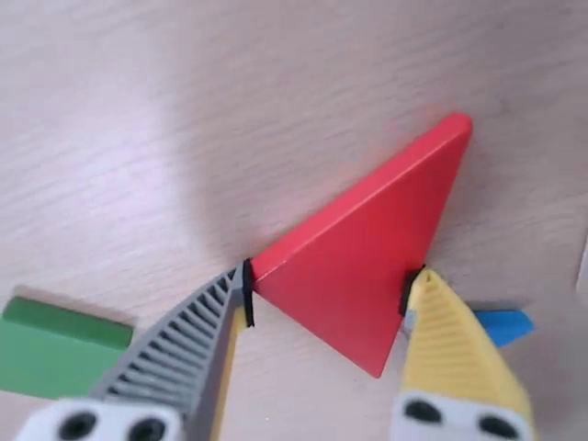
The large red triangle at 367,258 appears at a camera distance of 0.113m.
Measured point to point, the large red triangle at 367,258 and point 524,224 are 0.043m apart.
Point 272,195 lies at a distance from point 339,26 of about 0.041m.
